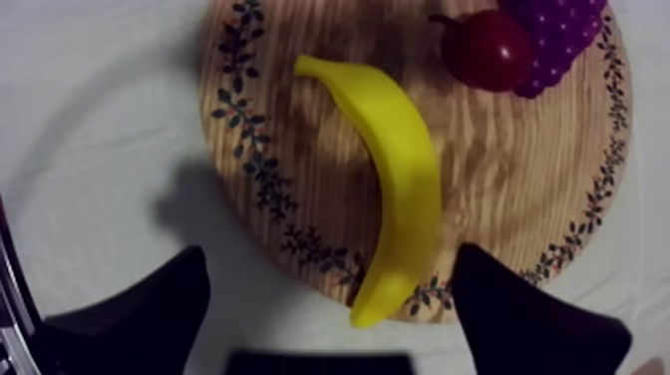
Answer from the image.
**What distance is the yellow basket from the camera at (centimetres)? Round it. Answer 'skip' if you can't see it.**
skip

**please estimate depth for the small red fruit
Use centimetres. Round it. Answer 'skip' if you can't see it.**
Approximately 18 cm

